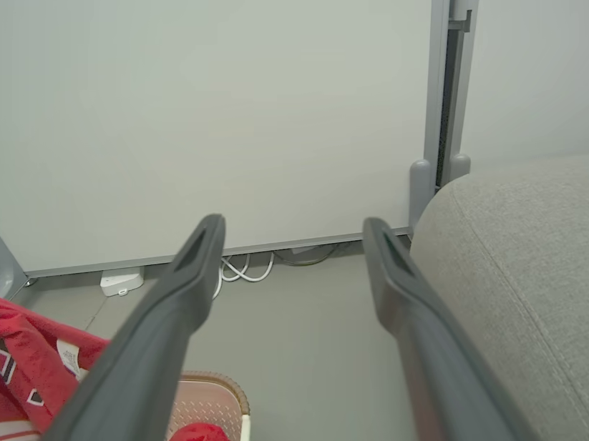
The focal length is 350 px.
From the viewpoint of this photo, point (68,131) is 25.3 inches away.
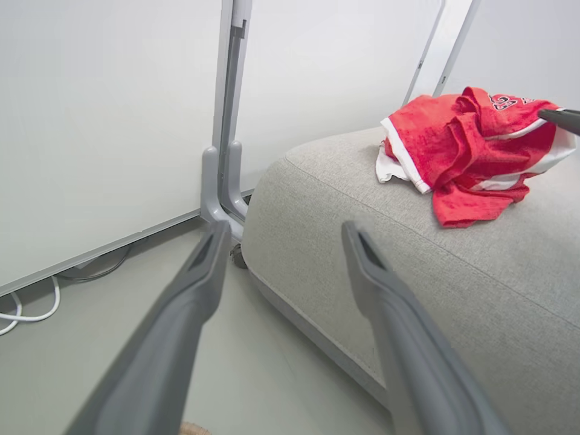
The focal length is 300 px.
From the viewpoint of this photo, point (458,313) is 12.5 inches away.
